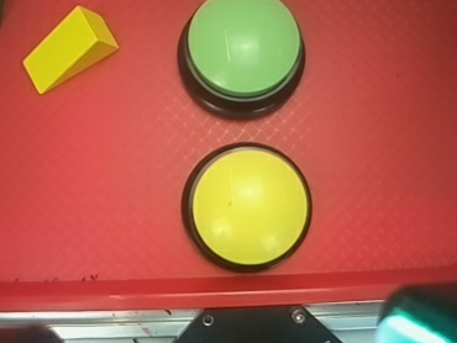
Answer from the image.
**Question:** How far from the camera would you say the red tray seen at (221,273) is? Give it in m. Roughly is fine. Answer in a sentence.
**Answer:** From where the picture was taken, the red tray seen at (221,273) is about 0.29 metres away.

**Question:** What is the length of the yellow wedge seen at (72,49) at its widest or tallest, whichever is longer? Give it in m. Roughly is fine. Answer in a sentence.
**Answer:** The estimate for the length of the yellow wedge seen at (72,49) is 0.07 metres.

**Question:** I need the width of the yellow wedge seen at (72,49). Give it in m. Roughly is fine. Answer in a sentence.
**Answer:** To grasp the yellow wedge seen at (72,49), the gripper must open about 0.03 metres.

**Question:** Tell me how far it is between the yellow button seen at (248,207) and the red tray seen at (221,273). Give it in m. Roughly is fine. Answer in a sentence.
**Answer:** Measured point to point, the yellow button seen at (248,207) and the red tray seen at (221,273) are 0.06 metres apart.

